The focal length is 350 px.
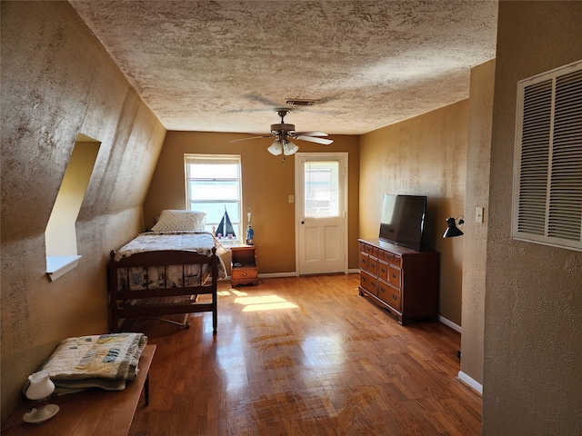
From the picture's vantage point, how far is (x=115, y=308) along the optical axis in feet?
10.9

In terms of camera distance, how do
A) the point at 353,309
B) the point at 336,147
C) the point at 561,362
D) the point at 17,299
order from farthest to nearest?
the point at 336,147, the point at 353,309, the point at 17,299, the point at 561,362

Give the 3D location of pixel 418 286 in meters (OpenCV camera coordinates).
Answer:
(1.39, 0.75, 3.82)

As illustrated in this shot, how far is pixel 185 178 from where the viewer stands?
532 cm

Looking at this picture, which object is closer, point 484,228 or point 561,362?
point 561,362

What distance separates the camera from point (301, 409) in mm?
2348

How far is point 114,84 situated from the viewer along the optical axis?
2346 millimetres

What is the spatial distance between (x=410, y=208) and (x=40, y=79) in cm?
363

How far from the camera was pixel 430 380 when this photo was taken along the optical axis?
2711 millimetres

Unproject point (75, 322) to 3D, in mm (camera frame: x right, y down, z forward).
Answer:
(-1504, 725, 2438)

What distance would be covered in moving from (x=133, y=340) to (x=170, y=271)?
1.36 meters

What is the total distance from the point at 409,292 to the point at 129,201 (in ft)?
11.1

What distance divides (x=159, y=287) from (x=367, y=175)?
357cm

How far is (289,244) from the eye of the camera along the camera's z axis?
5801 mm

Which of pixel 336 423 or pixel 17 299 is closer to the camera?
pixel 17 299

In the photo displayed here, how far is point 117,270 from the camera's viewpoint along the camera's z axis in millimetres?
3352

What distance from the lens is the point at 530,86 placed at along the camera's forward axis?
1286 millimetres

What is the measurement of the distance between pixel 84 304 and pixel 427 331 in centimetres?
321

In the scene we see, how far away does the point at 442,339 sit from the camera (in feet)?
11.4

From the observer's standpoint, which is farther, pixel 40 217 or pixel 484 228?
pixel 484 228

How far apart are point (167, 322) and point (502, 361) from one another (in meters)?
3.38

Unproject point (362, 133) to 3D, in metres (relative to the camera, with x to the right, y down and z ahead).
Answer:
(1.14, -1.36, 5.60)

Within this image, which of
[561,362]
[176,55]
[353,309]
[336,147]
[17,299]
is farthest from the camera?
[336,147]
